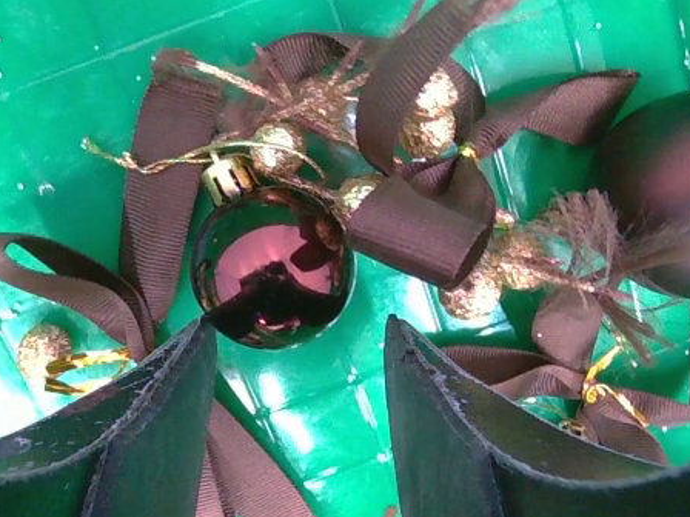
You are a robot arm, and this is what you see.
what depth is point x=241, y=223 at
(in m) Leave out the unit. 0.133
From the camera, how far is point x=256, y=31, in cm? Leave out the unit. 14.2
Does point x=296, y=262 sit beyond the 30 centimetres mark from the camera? No.
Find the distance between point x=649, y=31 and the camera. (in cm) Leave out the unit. 15.6
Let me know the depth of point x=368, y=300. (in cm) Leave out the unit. 16.4
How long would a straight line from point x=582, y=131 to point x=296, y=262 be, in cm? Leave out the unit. 8.4
